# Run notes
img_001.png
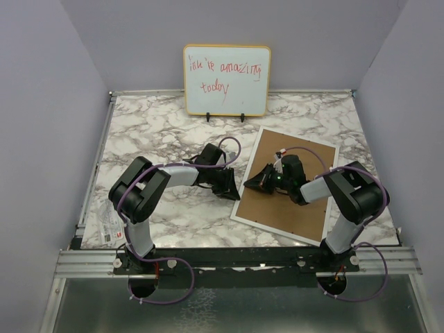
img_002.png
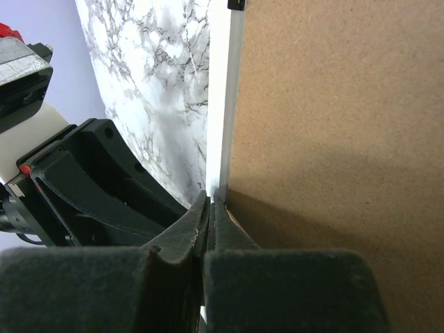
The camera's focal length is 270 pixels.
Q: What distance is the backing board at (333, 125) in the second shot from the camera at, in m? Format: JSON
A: {"value_m": 0.076}
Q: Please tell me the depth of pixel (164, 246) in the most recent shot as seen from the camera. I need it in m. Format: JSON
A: {"value_m": 0.082}
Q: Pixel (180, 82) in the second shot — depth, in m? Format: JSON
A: {"value_m": 0.189}
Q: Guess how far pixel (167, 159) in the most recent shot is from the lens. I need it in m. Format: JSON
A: {"value_m": 0.273}
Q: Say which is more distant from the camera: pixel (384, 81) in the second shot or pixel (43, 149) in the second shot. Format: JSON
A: {"value": "pixel (43, 149) in the second shot"}
